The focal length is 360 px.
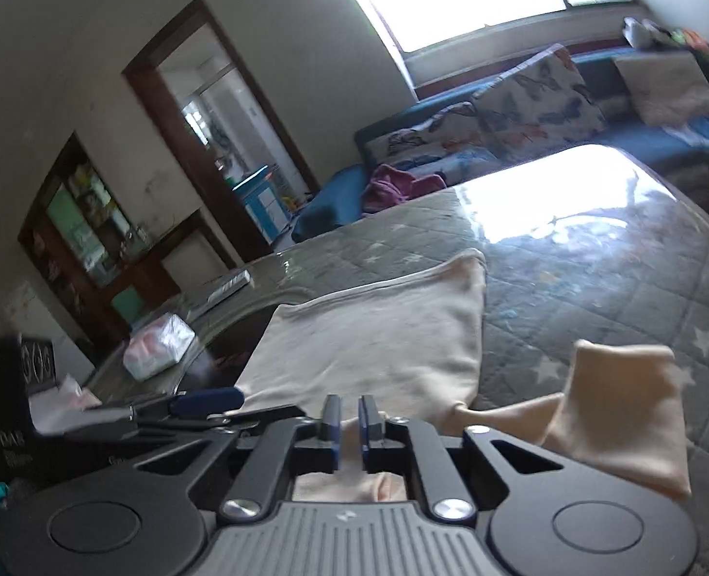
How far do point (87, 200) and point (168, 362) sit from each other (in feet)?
11.122

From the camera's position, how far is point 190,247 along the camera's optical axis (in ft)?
8.798

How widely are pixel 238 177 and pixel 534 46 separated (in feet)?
10.546

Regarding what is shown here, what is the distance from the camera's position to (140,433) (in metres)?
0.140

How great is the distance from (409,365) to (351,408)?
0.058m

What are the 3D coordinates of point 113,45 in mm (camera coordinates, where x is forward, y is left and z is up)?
(1803, 1779, 1884)

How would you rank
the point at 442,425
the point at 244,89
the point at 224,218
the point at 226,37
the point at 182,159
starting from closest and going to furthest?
the point at 442,425 < the point at 226,37 < the point at 182,159 < the point at 224,218 < the point at 244,89

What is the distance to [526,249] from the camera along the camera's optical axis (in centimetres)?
35.1

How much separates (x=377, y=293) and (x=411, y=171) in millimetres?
1368

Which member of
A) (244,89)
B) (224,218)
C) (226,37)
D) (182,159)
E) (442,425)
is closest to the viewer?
(442,425)

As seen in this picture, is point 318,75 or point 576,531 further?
point 318,75

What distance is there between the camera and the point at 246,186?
309.1 cm

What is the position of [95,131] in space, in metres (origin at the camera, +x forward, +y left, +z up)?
(2.230, 2.124, 1.360)

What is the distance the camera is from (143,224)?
2.645m

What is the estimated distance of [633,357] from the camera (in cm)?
16.4

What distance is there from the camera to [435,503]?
0.055 metres

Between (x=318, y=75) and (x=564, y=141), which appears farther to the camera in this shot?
(x=318, y=75)

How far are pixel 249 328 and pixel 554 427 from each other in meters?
0.447

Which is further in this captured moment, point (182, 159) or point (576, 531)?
point (182, 159)

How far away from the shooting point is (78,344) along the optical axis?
3756 millimetres

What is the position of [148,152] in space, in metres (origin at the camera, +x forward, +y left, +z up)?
(2.296, 1.553, 1.064)

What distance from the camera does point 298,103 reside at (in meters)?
1.945

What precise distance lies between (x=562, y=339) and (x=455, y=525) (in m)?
0.233
